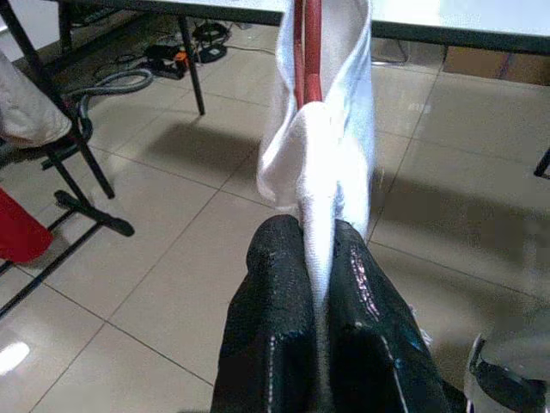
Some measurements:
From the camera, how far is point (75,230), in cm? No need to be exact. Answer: In camera coordinates, point (75,230) has a depth of 115 centimetres.
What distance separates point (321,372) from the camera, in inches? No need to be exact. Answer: The estimated depth of point (321,372) from the camera is 3 inches.
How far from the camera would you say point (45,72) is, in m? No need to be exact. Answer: From the viewpoint of this photo, point (45,72) is 0.91 metres away.
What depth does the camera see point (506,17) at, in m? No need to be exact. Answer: The camera sees point (506,17) at a depth of 0.39 metres.
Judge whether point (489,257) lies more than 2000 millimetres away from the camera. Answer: no
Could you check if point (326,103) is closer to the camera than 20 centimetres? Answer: yes
